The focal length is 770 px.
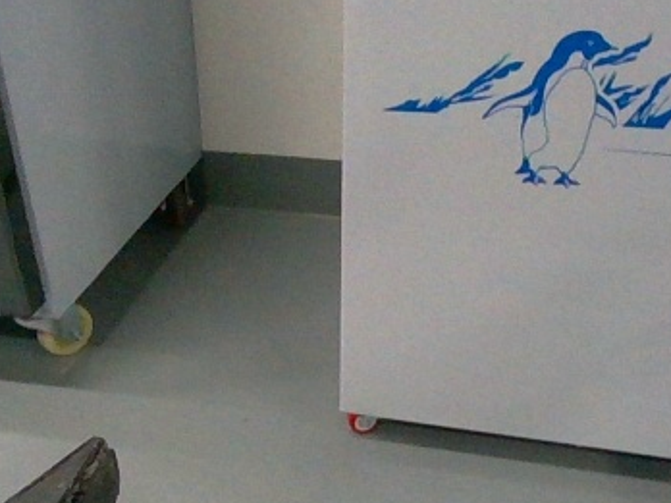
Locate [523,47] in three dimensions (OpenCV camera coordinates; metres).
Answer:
(0.140, -0.151, 0.583)

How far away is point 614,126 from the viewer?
59.2 cm

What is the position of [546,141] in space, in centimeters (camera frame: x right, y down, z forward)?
(16.6, -8.5, 60.8)

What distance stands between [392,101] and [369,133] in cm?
3.3

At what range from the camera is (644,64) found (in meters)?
0.568

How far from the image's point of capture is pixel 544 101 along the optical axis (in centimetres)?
59.7

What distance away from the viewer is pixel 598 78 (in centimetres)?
57.9

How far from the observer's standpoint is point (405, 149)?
0.634 metres

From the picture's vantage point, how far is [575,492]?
783 millimetres

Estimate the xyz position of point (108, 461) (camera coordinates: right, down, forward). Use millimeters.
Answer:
(-29, 27, 97)

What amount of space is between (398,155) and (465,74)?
84 mm

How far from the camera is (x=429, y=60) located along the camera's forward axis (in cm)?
60.1

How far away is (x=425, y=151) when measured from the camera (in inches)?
24.84

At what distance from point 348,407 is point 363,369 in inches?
2.07

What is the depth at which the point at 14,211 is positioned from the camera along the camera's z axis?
2.545 ft
